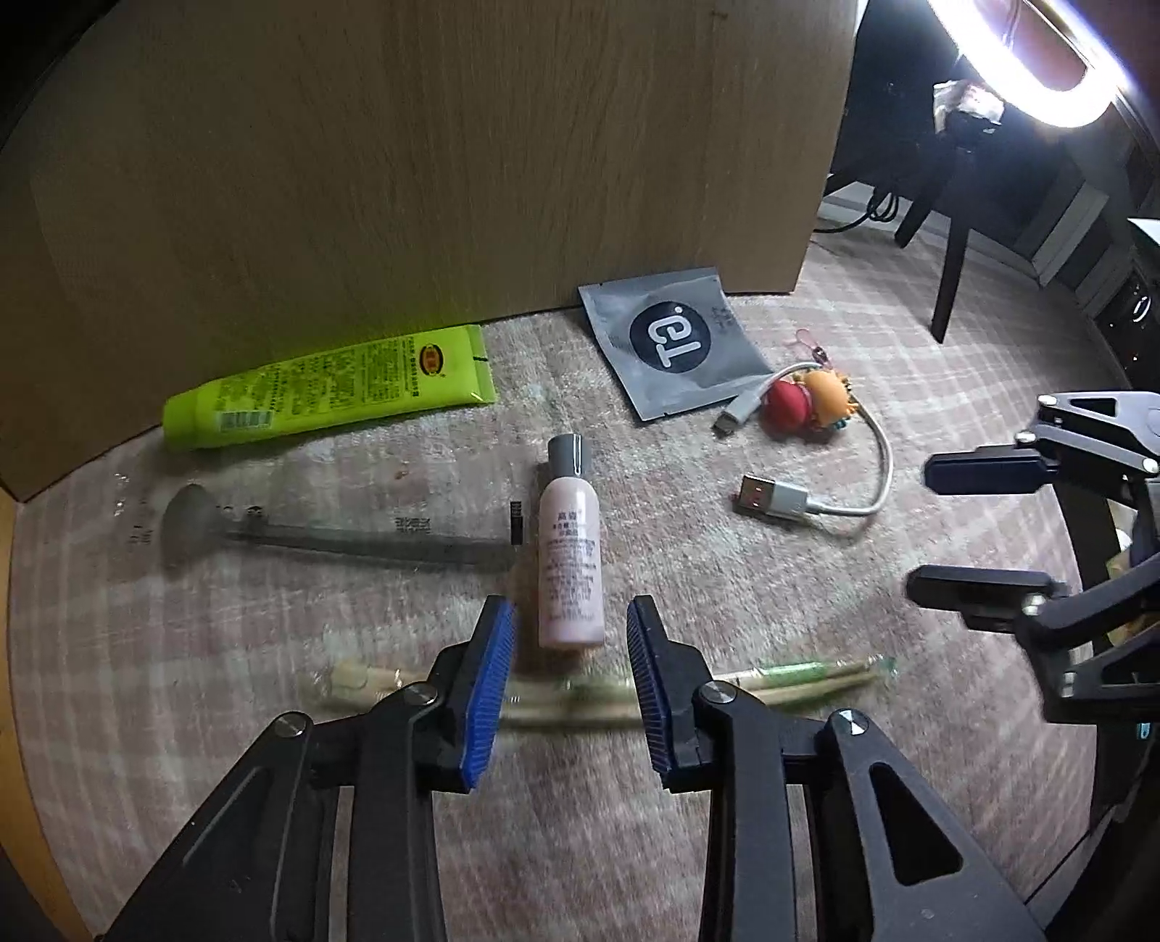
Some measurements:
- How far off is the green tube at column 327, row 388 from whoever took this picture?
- The depth is 15.6 cm.
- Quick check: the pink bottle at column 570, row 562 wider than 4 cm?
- no
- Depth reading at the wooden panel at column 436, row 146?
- About 11.7 cm from the camera.
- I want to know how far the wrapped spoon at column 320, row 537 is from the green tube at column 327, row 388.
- Straight line: 6.0 cm.
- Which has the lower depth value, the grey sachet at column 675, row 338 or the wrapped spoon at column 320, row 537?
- The wrapped spoon.
